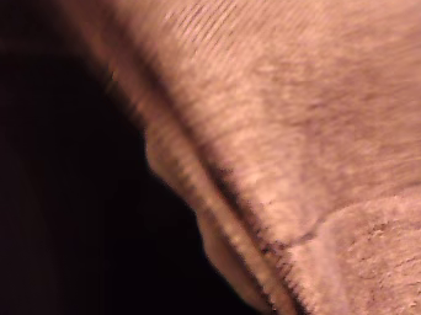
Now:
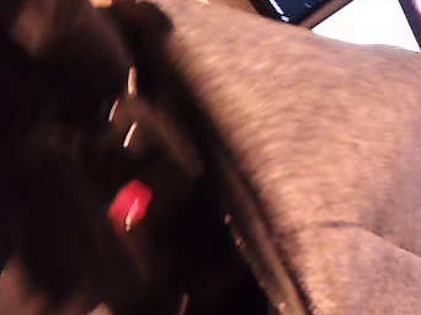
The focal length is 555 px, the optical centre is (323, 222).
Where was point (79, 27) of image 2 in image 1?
moved
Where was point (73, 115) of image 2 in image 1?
moved
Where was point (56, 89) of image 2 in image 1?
moved
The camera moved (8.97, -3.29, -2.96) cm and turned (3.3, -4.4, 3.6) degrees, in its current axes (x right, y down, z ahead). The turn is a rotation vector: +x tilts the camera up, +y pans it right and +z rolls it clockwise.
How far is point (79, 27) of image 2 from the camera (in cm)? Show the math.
Match in image 1: it moved, so can't triangulate
Estimated depth ≈ 13.2 cm
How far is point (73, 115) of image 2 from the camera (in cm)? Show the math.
Match in image 1: it moved, so can't triangulate
Estimated depth ≈ 14.4 cm
